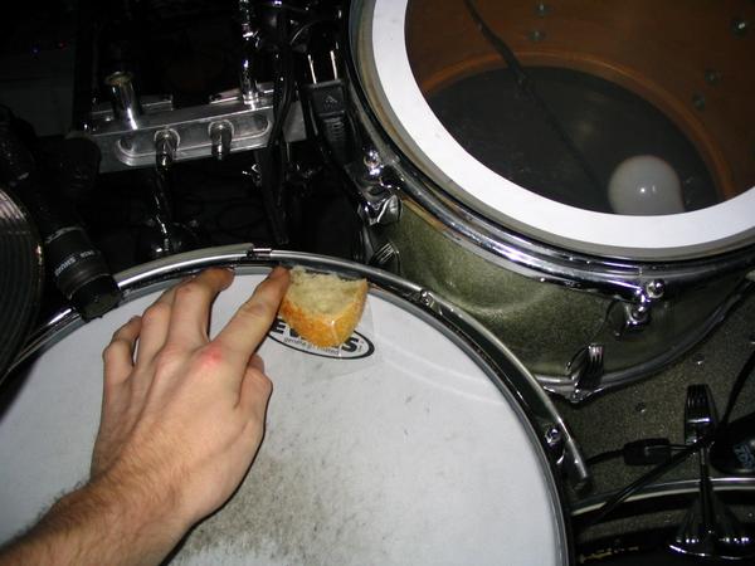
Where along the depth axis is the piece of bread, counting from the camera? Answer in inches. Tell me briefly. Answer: 17.1 inches from the camera.
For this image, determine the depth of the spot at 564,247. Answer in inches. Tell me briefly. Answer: Looks like 15.9 inches.
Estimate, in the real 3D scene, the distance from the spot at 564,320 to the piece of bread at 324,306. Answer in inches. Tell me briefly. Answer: They're about 6.1 inches apart.
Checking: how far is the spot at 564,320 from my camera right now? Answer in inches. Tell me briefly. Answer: About 18.1 inches from the camera.
